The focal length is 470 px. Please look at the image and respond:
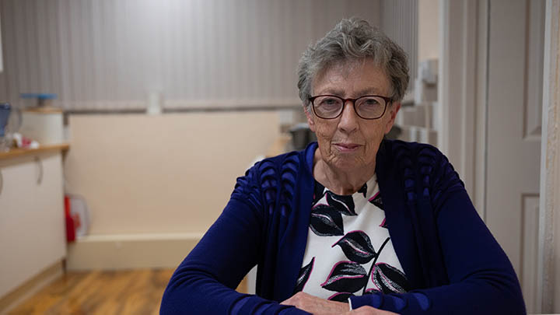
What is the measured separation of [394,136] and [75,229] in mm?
2490

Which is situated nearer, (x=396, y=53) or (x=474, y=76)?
(x=396, y=53)

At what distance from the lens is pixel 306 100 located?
41.6 inches

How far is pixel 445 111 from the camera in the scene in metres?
1.75

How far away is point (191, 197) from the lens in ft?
12.2

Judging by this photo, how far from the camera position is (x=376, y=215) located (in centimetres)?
106

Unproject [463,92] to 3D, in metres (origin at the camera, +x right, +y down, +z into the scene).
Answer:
(0.67, -0.24, 1.74)

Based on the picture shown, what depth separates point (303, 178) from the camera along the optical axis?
1.10 m

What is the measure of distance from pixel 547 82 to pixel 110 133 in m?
3.20

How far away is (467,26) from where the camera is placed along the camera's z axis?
1.71 metres

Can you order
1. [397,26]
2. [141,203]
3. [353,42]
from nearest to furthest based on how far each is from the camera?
1. [353,42]
2. [397,26]
3. [141,203]

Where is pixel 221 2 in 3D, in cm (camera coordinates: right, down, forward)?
(-46, -122, 371)

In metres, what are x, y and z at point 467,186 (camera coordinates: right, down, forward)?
(0.71, 0.11, 1.79)

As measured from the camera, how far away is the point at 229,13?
372 cm

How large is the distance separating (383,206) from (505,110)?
3.01 ft

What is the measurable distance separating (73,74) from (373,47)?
3335 mm

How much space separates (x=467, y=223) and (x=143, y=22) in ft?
10.9

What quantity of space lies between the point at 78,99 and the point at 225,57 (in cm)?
121

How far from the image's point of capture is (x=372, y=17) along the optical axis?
138 inches

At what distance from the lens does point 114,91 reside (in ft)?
12.3

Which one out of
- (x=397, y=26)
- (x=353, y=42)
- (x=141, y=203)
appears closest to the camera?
(x=353, y=42)

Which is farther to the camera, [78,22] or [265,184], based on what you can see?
[78,22]

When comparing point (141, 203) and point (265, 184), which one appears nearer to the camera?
point (265, 184)
